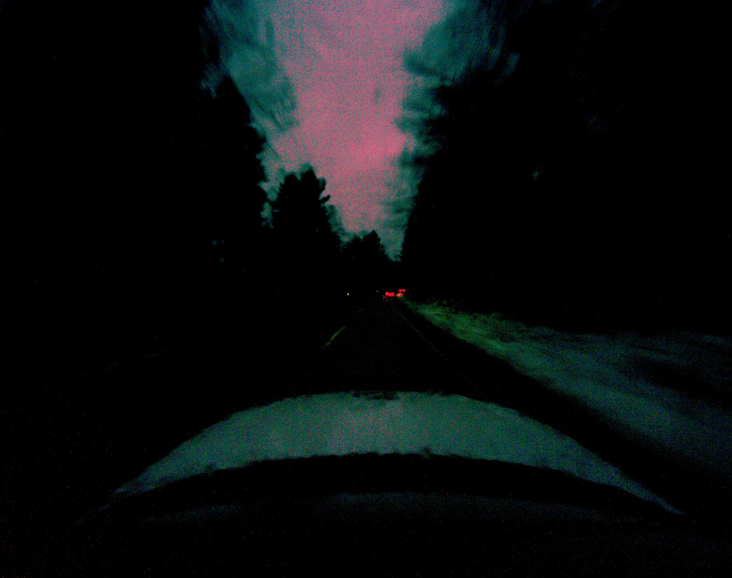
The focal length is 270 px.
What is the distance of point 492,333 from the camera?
9388mm

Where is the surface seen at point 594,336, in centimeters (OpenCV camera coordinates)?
(541, 118, 665)

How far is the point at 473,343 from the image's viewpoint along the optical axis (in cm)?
727

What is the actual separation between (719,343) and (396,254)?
5078cm

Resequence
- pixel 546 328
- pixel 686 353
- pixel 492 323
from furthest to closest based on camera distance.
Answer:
pixel 492 323 → pixel 546 328 → pixel 686 353

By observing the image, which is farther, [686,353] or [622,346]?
[622,346]

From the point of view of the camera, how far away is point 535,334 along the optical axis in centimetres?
845

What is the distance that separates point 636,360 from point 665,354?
40 cm

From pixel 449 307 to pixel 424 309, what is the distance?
6.91 feet

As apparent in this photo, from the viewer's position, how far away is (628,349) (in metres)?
5.02

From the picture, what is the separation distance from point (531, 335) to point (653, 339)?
3.29 m

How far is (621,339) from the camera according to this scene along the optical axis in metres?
5.69

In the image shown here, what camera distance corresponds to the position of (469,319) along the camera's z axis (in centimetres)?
1316

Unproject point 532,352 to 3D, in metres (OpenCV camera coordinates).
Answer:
(3.82, 1.52, 6.48)

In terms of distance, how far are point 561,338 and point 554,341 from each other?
0.94 feet

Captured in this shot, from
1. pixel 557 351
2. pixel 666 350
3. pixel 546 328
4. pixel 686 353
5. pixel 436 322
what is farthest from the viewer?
pixel 436 322

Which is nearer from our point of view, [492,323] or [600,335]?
[600,335]

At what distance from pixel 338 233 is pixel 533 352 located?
183 feet

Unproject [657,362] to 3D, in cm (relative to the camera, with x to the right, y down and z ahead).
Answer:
(445, 116, 426)

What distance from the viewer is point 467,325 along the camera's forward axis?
11.6m

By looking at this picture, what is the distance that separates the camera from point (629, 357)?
4.78 metres

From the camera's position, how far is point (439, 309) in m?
19.3

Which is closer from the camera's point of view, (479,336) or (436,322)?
(479,336)
